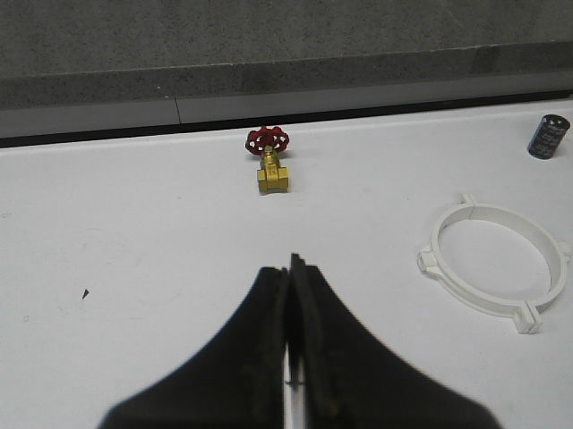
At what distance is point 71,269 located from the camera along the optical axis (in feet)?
1.411

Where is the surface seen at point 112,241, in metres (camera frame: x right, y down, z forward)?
(-0.180, 0.048, 0.453)

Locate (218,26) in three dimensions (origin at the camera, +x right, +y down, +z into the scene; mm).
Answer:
(-89, -218, 570)

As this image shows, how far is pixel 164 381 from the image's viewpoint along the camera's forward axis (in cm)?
6.9

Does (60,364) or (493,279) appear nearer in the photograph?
(60,364)

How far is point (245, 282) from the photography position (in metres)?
0.418

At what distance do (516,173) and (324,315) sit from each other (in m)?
0.495

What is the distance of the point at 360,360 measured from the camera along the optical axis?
7.4 cm

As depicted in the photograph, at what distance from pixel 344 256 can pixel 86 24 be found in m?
0.450

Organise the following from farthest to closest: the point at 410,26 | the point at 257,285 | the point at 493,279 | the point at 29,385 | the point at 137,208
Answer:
the point at 410,26, the point at 137,208, the point at 493,279, the point at 29,385, the point at 257,285

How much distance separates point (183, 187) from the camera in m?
0.507

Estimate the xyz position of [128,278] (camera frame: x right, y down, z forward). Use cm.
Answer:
(-15.2, 8.0, 42.2)

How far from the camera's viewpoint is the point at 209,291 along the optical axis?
0.411m

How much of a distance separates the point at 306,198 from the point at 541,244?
0.240 meters

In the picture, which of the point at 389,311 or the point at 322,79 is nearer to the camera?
the point at 389,311

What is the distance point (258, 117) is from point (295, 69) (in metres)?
0.093

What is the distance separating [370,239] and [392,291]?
0.207ft

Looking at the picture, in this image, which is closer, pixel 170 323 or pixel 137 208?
pixel 170 323

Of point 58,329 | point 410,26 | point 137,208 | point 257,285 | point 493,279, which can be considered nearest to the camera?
point 257,285

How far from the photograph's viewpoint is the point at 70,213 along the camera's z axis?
0.481 m

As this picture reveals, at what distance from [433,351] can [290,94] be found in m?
0.346

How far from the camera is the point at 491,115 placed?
588 millimetres

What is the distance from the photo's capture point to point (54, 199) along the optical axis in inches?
19.51
